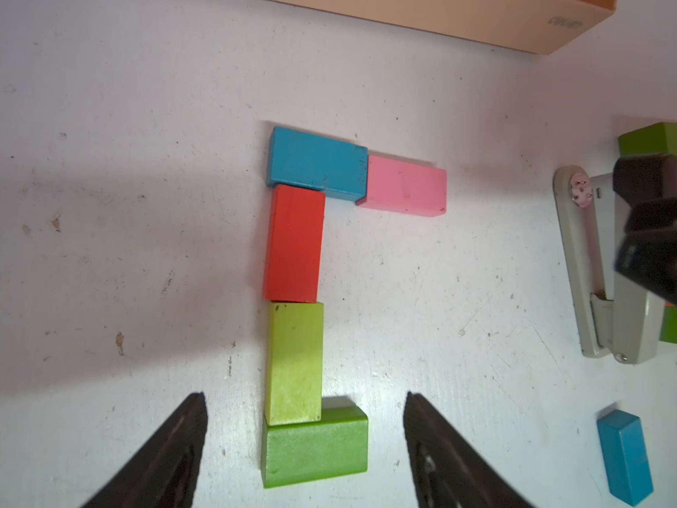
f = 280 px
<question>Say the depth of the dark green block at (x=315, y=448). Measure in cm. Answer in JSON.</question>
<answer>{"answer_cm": 15.4}</answer>
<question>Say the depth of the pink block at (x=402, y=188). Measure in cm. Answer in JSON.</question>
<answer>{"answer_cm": 17.7}</answer>
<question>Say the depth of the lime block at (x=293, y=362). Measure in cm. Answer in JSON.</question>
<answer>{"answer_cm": 15.2}</answer>
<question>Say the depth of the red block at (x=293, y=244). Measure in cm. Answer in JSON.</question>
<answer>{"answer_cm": 15.5}</answer>
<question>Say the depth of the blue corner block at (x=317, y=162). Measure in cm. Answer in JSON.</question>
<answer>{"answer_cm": 16.3}</answer>
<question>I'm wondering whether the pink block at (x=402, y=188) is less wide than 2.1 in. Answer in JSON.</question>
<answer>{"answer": true}</answer>
